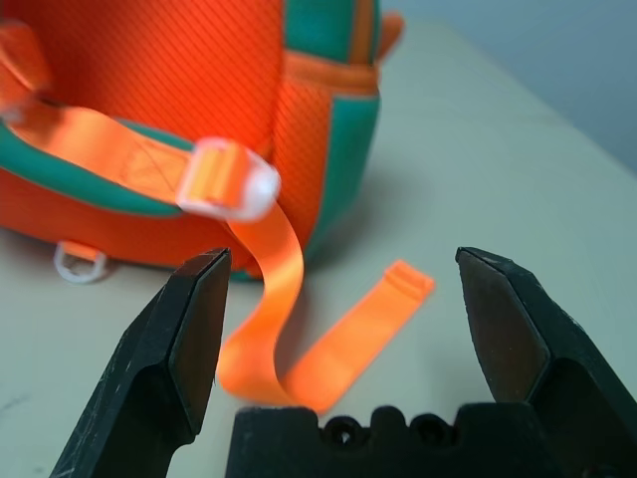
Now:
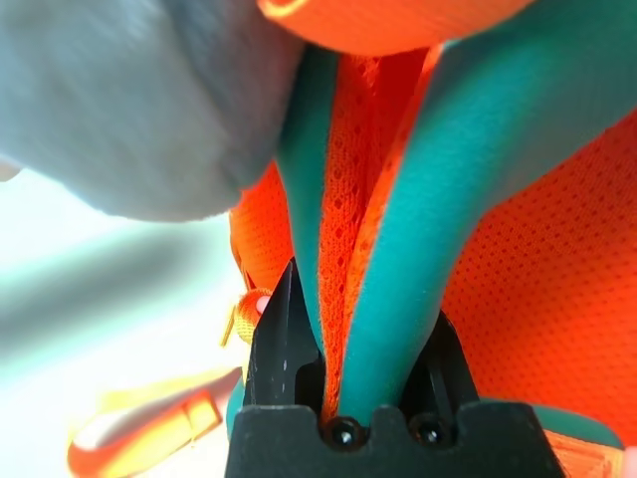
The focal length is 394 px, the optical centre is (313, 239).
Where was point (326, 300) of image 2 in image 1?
out of view
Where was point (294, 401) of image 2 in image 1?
on the gripper
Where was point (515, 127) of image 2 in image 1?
out of view
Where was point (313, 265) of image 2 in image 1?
out of view
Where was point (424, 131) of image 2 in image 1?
out of view
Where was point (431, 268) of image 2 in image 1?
out of view
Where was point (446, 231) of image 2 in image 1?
out of view
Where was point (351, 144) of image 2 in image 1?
out of view
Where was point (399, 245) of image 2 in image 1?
out of view
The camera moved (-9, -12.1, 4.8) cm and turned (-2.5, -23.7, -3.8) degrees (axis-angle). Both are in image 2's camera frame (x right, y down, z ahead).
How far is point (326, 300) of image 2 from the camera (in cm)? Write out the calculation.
Same point in image 1: out of view, so can't triangulate
Depth ≈ 7.7 cm
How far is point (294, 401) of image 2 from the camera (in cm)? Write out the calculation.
Same point in image 1: it moves with the camera, so can't triangulate
Depth ≈ 7.4 cm
